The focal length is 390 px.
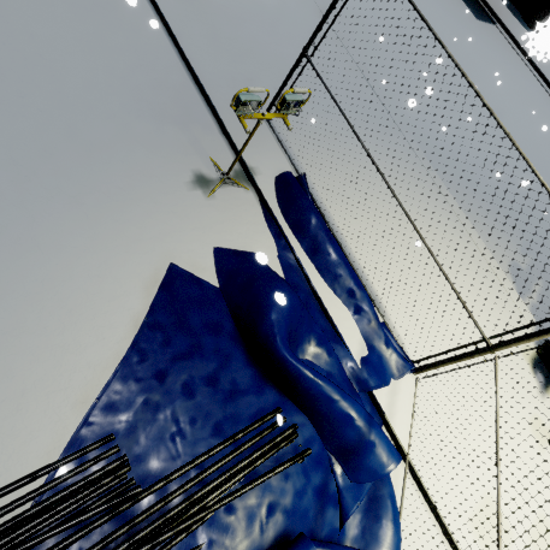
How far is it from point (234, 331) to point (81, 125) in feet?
11.8

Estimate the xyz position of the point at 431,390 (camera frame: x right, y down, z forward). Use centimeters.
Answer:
(252, 186, 625)

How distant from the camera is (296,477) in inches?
181

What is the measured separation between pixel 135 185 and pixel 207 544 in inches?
173

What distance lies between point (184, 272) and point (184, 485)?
2.50m

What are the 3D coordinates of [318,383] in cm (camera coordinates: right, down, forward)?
(54, 134, 481)

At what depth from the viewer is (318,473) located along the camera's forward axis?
15.8 feet

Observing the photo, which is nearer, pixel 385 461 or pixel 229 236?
pixel 385 461

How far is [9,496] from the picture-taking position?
3.43 metres

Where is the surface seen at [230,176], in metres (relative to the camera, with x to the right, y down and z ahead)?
(-0.71, -1.57, 6.08)

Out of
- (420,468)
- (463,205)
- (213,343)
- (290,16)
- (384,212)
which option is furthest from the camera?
(463,205)

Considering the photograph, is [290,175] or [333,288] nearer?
[333,288]

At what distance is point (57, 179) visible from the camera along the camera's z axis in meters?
4.86

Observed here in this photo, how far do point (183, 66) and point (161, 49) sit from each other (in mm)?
456

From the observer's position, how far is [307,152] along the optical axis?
7.32 meters

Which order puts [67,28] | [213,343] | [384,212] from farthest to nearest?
[384,212] → [67,28] → [213,343]

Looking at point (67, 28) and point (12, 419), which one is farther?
point (67, 28)

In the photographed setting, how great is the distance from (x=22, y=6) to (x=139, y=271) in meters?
4.60

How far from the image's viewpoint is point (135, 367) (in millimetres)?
4337

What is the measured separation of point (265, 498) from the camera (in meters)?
4.30

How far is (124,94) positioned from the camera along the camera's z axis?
597cm

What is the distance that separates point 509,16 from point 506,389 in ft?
77.7

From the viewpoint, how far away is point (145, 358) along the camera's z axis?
4425 millimetres
